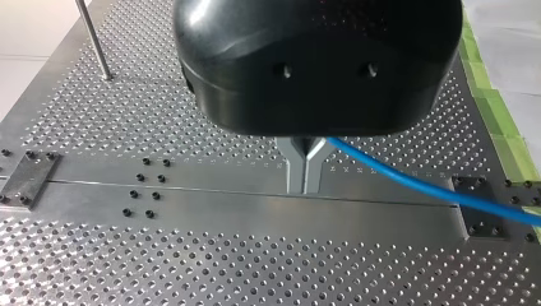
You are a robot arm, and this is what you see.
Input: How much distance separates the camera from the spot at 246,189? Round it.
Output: 0.55 metres
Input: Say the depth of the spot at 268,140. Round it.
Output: 0.61 metres
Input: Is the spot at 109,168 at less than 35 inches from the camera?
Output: yes
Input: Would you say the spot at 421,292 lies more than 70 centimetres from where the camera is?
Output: no
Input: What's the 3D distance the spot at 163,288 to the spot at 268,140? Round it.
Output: 0.27 metres
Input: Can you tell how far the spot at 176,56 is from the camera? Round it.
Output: 0.75 metres
